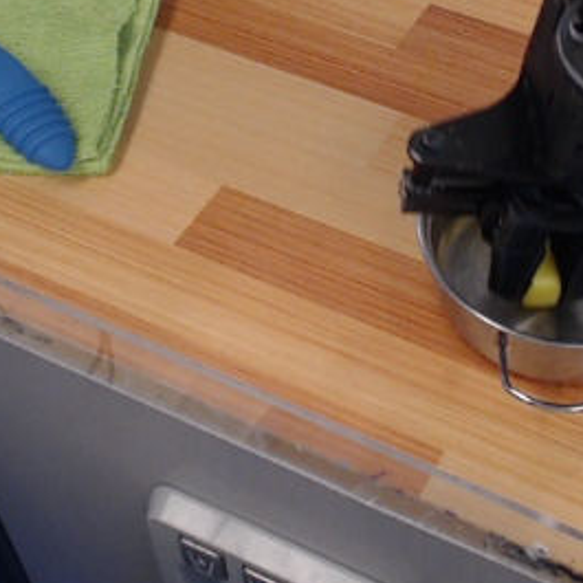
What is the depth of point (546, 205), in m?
0.389
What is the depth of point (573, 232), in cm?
42.0
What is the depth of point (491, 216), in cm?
39.7
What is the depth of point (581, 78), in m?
0.336
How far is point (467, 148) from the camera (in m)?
0.373
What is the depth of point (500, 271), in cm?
40.4
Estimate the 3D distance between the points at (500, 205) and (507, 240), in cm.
1.1
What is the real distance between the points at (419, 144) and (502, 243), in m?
0.042
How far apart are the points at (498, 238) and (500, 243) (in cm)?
0.2
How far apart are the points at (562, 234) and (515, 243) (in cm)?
4.4
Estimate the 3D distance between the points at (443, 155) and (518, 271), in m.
0.055
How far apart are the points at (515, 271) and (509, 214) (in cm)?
3.1
